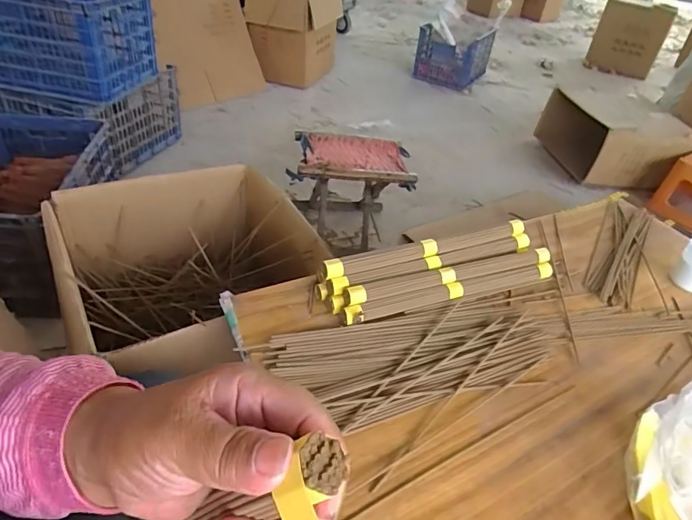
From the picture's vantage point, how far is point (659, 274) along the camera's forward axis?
0.736 m

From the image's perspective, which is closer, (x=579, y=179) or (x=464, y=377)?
(x=464, y=377)

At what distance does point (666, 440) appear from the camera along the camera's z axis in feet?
1.317

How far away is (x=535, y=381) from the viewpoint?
1.810 ft

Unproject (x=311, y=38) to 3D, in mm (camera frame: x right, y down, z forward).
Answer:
(-150, -990, 2149)

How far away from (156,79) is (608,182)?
166.0 centimetres

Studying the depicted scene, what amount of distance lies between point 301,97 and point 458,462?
6.349 ft

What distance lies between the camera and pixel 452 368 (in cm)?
55.2

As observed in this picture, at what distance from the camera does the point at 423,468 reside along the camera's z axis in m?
0.464

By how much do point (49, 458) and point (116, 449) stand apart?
0.064m

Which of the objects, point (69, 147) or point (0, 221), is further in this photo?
point (69, 147)

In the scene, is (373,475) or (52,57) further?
(52,57)

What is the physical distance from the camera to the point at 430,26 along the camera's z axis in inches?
93.75

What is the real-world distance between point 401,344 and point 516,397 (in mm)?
135

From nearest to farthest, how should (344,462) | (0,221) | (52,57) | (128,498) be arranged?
(344,462) < (128,498) < (0,221) < (52,57)

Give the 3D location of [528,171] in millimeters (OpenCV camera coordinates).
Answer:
(733, -356, 1933)

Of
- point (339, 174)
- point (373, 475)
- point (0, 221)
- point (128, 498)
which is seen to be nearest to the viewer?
point (128, 498)

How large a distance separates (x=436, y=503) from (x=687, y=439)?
22.1 cm

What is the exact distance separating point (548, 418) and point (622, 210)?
518mm

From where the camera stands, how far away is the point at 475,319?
2.011 ft

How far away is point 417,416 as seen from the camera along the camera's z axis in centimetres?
50.6

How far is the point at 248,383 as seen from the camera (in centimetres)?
20.8

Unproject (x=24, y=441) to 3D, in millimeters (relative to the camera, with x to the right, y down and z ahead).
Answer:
(-153, 86, 240)
